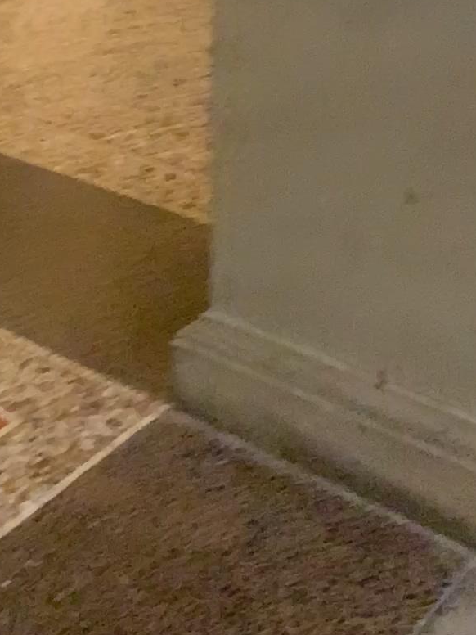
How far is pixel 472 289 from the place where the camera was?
68.3 inches

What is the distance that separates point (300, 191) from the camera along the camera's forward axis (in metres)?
1.83

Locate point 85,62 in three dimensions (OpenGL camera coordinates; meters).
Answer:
(-0.42, 0.70, -3.54)

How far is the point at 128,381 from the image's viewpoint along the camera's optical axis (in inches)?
87.2

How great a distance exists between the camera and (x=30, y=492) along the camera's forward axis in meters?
1.96

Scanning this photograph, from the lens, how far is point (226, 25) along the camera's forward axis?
1760mm

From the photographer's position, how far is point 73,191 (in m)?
2.82

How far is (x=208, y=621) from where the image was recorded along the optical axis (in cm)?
174

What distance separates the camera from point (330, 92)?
1.73 meters

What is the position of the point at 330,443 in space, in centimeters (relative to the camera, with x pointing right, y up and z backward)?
(13, -18, -194)

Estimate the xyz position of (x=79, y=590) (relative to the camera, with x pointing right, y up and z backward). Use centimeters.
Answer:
(-21, -36, -178)

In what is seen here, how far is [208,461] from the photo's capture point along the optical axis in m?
2.03
